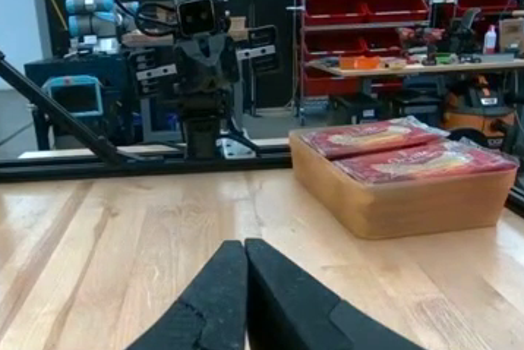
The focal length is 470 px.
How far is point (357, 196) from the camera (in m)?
0.493
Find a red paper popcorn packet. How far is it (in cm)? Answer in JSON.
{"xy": [447, 158], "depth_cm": 52.9}
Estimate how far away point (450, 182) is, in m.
0.484
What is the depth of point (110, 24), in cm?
269.3
